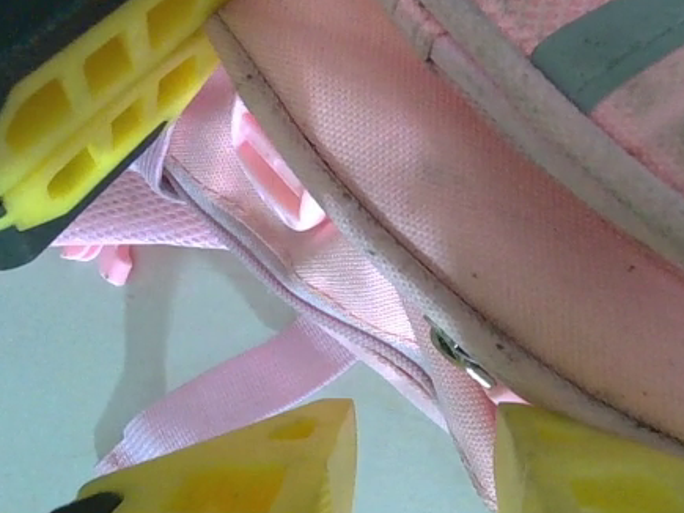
<question>If you crop this photo from the bottom edge upward, is the grey strip at pixel (604, 47) the last of the two to be cut away, compared with the pink strap at pixel (280, 373)?</question>
<answer>Yes</answer>
<question>If a sensor reports each object's distance from the lens in meters, which reading would be higher, the pink strap at pixel (280, 373) or the grey strip at pixel (604, 47)?</question>
<answer>The pink strap</answer>
<question>In a frame centered on the pink strap at pixel (280, 373) with image x pointing right, is the x coordinate of the grey strip at pixel (604, 47) positive or negative?</question>
<answer>Positive</answer>
<question>To place a cup beside the pink strap at pixel (280, 373) on the side away from the grey strip at pixel (604, 47), should it go left or right of the pink strap at pixel (280, 373) in the image?</question>
<answer>Left</answer>
<question>For which would a laser rangefinder at the camera measure a shorter light flight time: the grey strip at pixel (604, 47) or the pink strap at pixel (280, 373)?</question>
<answer>The grey strip</answer>
